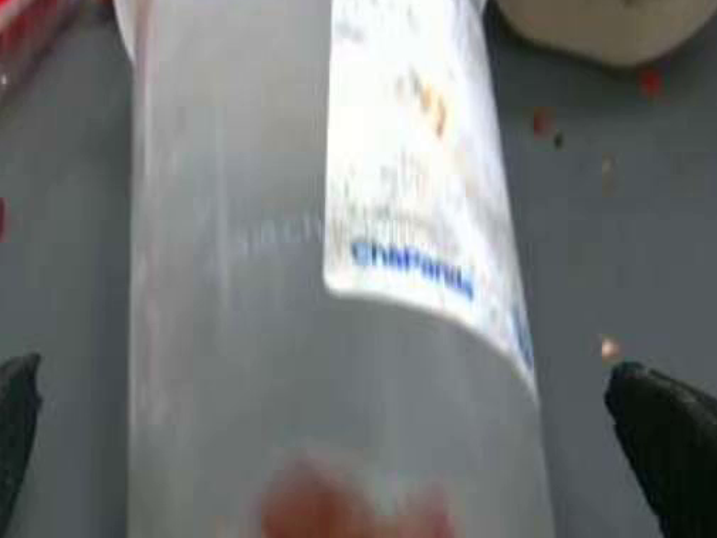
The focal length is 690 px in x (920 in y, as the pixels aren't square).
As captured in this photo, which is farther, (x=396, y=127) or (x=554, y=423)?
(x=554, y=423)

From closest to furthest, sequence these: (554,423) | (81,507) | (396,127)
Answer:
(396,127)
(81,507)
(554,423)

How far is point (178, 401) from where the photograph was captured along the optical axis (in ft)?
0.28

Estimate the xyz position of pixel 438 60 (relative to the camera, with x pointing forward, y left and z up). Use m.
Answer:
(0.109, -0.011, 0.024)

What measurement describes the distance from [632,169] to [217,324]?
0.543 ft

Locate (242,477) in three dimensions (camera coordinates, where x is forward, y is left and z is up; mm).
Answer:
(74, 13, -17)

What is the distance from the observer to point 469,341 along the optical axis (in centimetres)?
8.5

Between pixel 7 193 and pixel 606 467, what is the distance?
164 millimetres

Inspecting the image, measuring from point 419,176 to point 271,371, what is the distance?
0.098 feet

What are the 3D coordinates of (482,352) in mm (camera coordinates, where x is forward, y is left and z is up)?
(86, -15, -8)

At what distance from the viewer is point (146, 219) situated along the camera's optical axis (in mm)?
108

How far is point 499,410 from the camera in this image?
3.31 inches

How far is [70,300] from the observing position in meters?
0.17

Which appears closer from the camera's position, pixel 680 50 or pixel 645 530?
pixel 645 530

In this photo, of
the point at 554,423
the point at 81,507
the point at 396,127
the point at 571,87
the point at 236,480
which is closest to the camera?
the point at 236,480

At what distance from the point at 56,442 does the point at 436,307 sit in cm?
9.7

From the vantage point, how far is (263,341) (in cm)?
8.1

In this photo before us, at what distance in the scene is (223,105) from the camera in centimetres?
10.3

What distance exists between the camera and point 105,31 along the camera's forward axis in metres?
0.24

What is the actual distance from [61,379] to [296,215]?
0.297 feet

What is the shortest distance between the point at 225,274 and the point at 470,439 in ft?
0.11

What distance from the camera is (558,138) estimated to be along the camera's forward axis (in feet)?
0.74

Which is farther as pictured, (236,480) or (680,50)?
(680,50)
